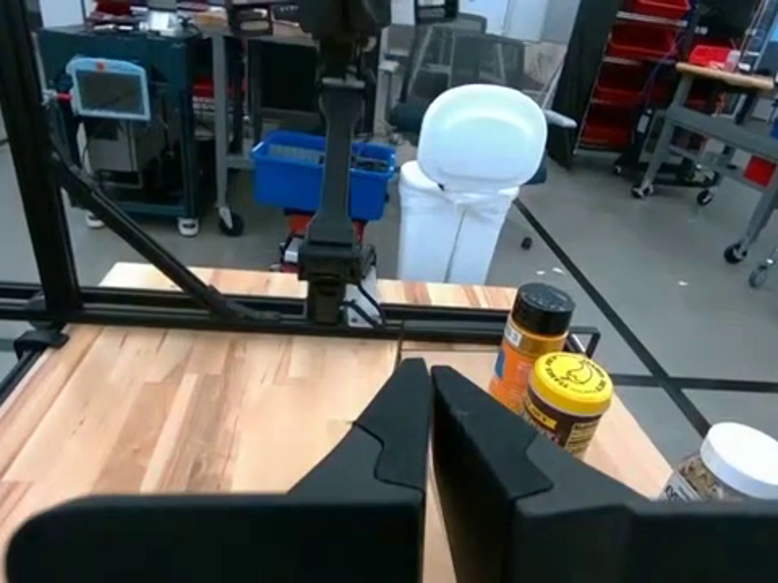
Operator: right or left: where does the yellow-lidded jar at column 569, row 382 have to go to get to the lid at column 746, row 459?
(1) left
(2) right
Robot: (2)
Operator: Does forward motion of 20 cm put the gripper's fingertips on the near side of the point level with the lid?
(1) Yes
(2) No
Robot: (2)
